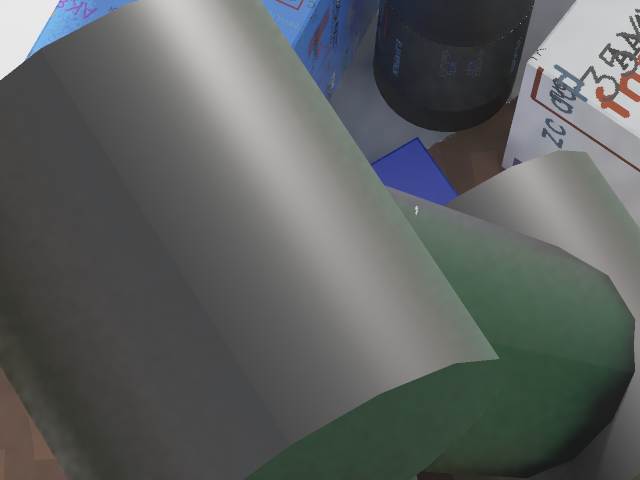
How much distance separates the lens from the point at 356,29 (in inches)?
30.94

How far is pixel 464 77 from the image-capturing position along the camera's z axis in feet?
2.49

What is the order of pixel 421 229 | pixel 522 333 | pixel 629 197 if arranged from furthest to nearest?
pixel 629 197 → pixel 522 333 → pixel 421 229

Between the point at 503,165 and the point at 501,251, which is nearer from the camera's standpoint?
the point at 501,251

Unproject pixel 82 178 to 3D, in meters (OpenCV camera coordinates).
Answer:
(-0.036, -0.009, 0.398)

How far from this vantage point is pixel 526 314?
0.50m

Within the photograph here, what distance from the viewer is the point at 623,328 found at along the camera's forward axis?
0.57m

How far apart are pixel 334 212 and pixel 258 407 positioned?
35 mm

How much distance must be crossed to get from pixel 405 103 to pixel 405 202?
0.32m

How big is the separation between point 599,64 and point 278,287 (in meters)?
0.35

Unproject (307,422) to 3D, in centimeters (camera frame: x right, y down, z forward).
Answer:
(-0.2, 2.6, 38.3)

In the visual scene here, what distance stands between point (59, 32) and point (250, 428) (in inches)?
13.08

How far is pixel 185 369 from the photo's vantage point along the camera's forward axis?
38.8 centimetres

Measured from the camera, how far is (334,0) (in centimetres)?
72.8

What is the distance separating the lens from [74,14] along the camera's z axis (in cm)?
70.2

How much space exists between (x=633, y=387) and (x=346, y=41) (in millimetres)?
235

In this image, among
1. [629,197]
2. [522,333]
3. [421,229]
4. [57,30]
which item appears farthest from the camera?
[629,197]

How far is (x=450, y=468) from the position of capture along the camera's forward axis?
51.8cm

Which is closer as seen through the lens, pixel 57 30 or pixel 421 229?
pixel 421 229

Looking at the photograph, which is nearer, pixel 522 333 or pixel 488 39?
pixel 522 333

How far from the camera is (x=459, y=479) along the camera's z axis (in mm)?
593

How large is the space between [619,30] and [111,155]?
1.154ft

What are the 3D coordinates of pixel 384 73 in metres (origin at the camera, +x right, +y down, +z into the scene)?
(0.019, -0.049, 0.783)
